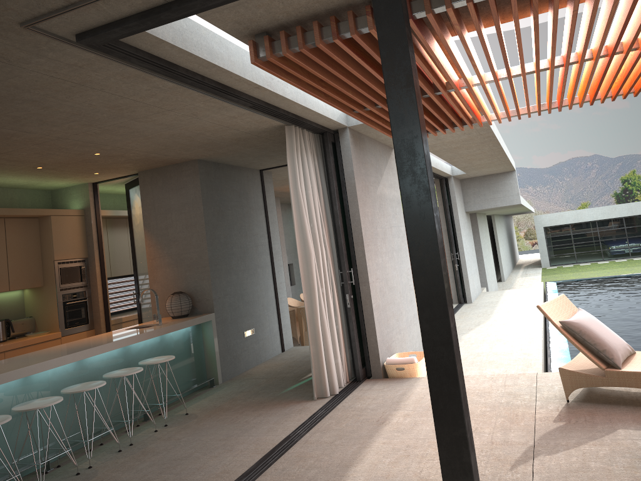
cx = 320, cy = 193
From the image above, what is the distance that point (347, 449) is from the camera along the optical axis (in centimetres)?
430

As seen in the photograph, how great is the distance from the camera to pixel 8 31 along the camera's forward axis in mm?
3030

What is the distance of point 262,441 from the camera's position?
15.4 ft

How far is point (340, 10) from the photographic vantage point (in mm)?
3340

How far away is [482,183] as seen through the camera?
1538cm

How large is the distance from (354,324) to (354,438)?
1.92m

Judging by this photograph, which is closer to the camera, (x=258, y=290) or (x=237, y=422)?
(x=237, y=422)

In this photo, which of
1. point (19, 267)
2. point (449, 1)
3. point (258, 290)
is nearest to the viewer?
point (449, 1)

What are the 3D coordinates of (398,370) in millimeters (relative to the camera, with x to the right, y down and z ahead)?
(895, 2025, 6352)

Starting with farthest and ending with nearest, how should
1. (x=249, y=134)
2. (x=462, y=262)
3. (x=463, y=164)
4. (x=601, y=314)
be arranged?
(x=462, y=262), (x=463, y=164), (x=601, y=314), (x=249, y=134)

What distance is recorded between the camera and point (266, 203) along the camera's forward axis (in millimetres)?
9120

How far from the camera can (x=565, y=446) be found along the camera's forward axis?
382 centimetres

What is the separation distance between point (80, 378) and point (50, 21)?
365 cm

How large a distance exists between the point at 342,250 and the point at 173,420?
2543 millimetres

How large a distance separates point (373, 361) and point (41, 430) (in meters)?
3.44

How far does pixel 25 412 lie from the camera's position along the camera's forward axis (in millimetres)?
4393

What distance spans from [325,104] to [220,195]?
253 cm

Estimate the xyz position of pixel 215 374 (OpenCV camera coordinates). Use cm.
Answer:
(-135, 232, 710)

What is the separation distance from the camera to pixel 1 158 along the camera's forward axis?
595 cm

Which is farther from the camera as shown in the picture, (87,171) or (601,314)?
(601,314)

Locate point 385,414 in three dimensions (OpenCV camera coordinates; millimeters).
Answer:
(590, 2009, 5035)

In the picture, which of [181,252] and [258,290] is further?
[258,290]

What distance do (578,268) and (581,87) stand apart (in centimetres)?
2322
